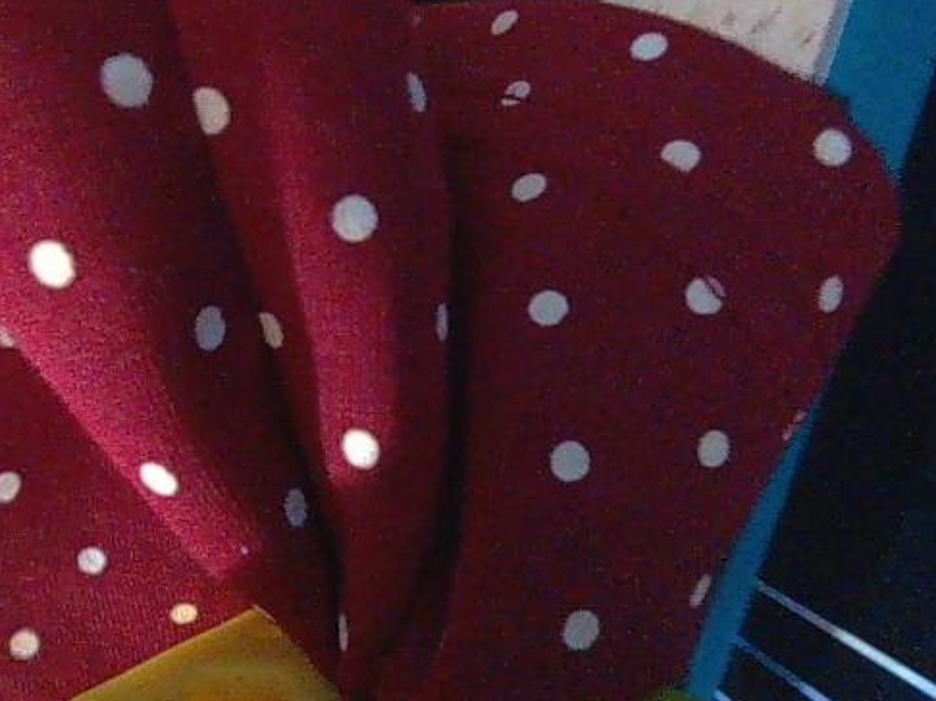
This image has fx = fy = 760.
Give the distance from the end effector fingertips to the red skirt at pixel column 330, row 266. 5.2 cm
